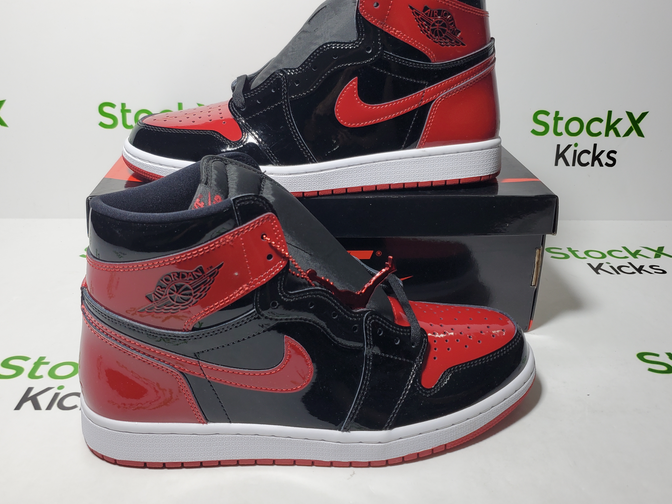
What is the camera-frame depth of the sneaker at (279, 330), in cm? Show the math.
Edges: (81, 353), (532, 353)
Actual size parallel to the image plane ≈ 28.5 cm
Size in the image = 532 - 81 = 451 px
Focal length ≈ 610 px
Depth = focal length · actual size / size in the image = 610 · 28.5 / 451 = 38.5 cm
